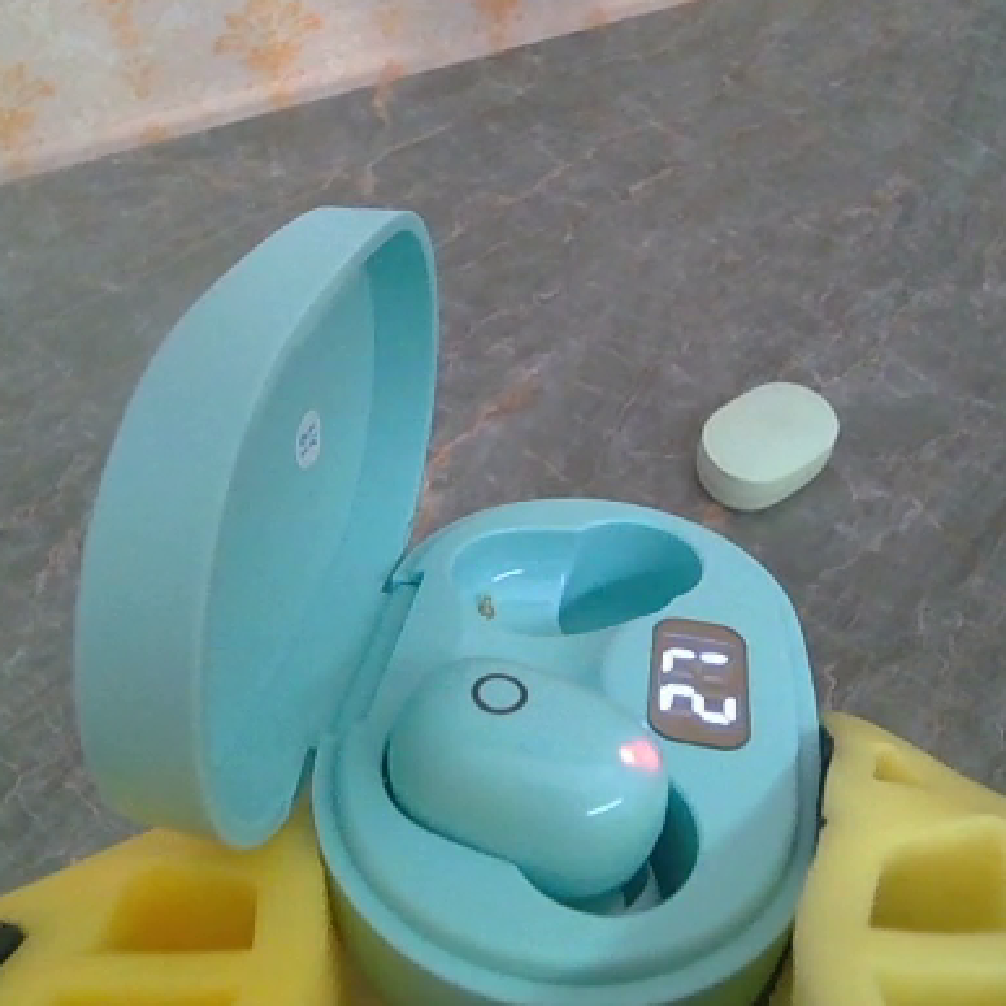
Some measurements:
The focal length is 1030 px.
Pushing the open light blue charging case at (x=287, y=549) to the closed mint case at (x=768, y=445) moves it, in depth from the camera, farther
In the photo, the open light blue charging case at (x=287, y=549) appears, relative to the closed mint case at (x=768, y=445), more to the left.
